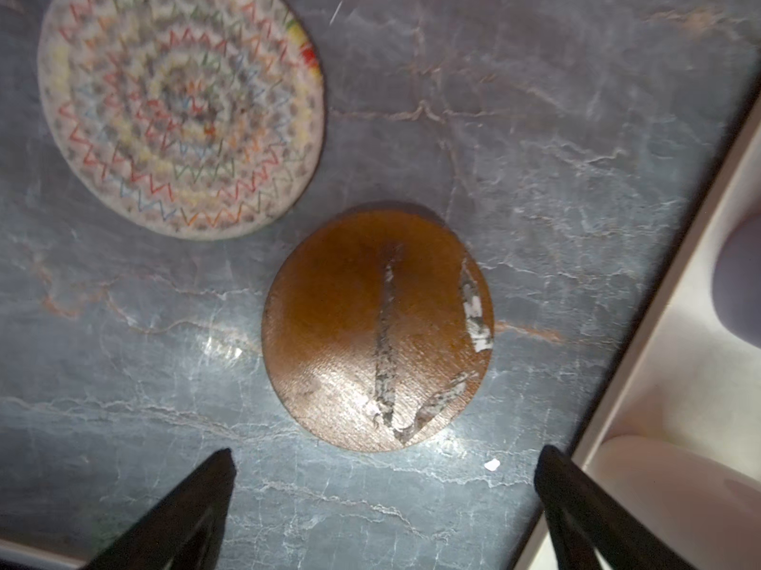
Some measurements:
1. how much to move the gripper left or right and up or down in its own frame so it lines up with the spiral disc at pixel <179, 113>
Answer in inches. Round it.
You'd move 3 in to the left and 3 in up.
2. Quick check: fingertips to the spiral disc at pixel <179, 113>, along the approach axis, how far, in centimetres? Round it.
Still 8 cm.
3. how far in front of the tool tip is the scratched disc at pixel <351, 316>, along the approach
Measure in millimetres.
63 mm from the fingertips.
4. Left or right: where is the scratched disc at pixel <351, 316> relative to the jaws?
That's left.
